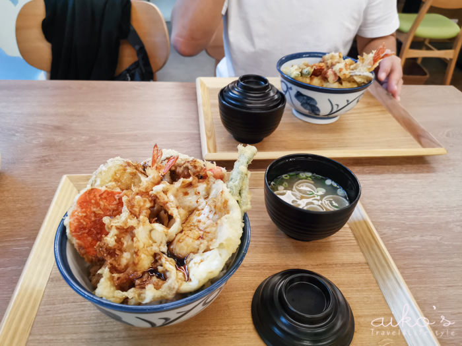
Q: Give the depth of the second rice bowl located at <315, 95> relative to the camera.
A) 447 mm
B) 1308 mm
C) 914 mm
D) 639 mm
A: D) 639 mm
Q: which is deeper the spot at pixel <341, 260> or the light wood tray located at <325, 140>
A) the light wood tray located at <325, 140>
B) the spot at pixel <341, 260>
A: A) the light wood tray located at <325, 140>
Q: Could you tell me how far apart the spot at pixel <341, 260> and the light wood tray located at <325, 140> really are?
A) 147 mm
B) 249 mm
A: B) 249 mm
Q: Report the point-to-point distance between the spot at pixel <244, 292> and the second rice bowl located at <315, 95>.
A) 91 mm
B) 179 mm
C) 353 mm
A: C) 353 mm
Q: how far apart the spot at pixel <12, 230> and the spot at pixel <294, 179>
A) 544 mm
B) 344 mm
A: B) 344 mm
